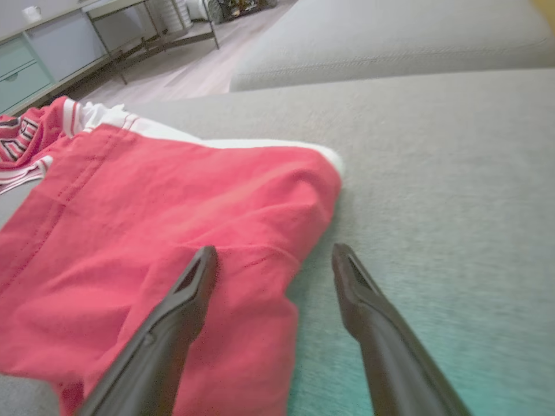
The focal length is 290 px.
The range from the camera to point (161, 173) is 15.4 cm.
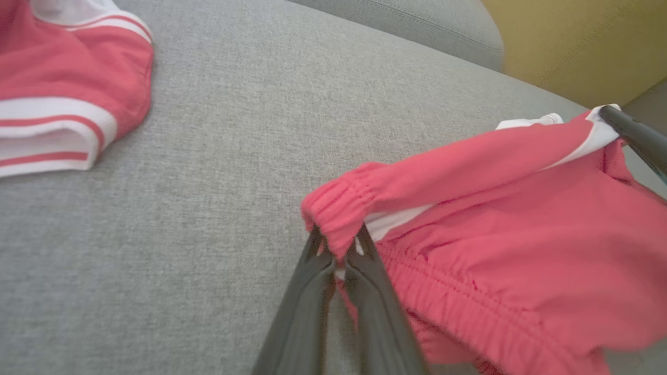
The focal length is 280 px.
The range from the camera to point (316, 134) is 16.0 cm.
